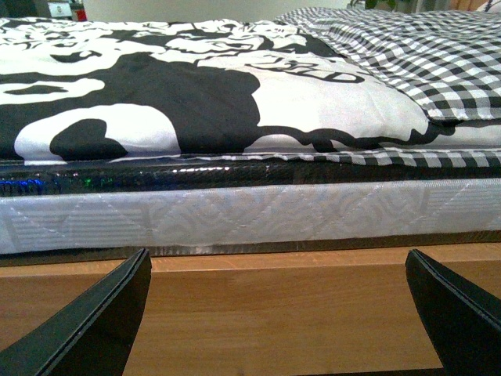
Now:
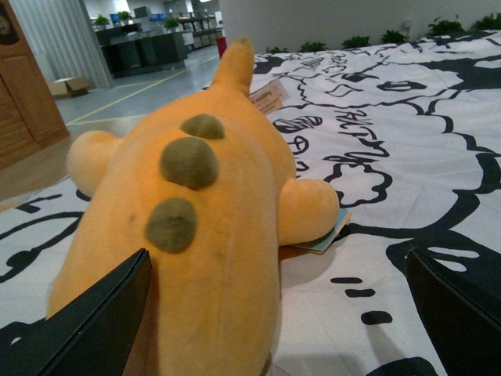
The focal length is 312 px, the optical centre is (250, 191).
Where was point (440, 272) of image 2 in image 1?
on the gripper
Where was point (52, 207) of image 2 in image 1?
out of view
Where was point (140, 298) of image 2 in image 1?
on the gripper
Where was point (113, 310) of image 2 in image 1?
on the gripper
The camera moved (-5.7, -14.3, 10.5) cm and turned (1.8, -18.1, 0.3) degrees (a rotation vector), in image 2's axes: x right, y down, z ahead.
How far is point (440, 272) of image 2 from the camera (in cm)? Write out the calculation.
Match in image 1: it moves with the camera, so can't triangulate
Depth: about 8.6 cm
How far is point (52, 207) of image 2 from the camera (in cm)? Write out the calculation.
Match in image 1: out of view, so can't triangulate
Depth: about 32.3 cm
